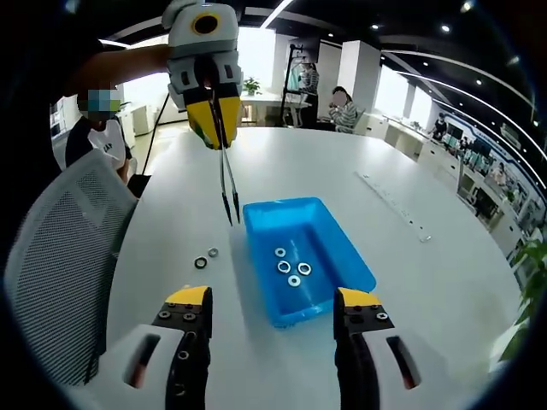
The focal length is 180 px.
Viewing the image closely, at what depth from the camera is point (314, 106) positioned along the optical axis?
2200 millimetres

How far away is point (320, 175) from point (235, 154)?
10.03 inches

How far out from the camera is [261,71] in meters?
2.982

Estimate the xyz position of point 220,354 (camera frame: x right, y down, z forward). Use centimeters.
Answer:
(-5.8, 15.3, 13.7)

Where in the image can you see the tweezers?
(236, 198)

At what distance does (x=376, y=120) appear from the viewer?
272.5 centimetres

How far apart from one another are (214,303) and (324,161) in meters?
0.491

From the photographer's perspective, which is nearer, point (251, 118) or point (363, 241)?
point (363, 241)

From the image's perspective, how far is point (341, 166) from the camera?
0.518 metres

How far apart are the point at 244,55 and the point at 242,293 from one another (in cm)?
413.4

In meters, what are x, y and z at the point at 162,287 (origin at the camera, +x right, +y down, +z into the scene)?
(-0.146, 0.103, 0.185)

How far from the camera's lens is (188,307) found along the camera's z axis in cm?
7.6

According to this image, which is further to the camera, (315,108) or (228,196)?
(315,108)

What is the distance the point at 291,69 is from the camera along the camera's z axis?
5.015 feet

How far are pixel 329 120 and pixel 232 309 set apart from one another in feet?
8.104

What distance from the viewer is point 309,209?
11.23 inches

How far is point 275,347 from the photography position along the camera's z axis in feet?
0.498

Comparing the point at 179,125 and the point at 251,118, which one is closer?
the point at 251,118
